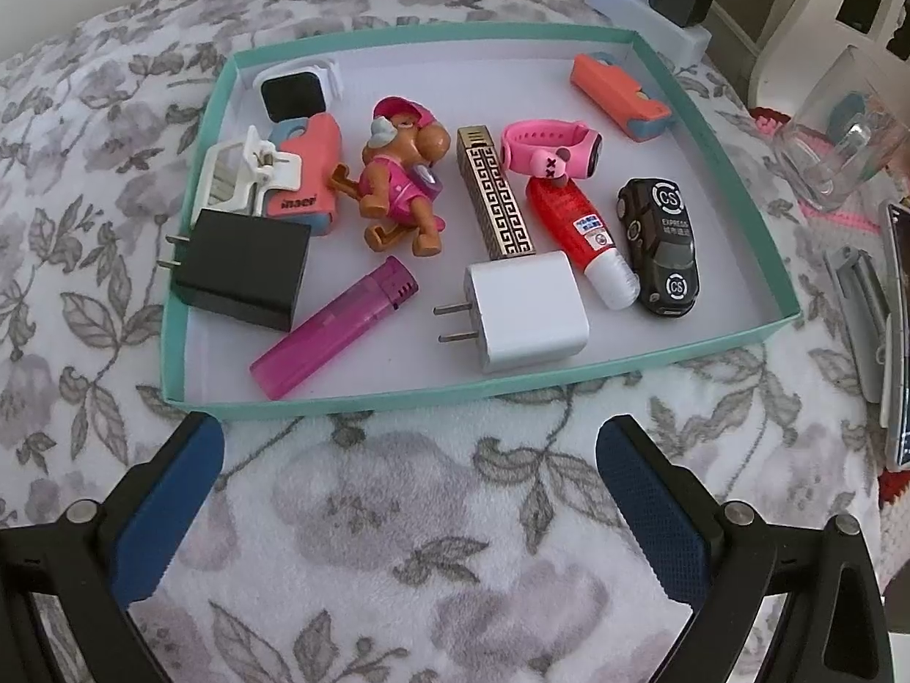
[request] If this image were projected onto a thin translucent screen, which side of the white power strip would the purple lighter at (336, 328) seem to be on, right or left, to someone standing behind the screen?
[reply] right
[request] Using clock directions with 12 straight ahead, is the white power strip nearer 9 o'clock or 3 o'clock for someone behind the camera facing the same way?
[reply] 3 o'clock
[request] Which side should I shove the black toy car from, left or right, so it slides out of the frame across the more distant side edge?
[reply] right
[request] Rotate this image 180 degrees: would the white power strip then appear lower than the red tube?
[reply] yes
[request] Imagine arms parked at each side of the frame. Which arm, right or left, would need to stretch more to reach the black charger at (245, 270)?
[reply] right
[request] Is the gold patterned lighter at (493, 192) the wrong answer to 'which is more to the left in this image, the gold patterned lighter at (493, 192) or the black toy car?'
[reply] no
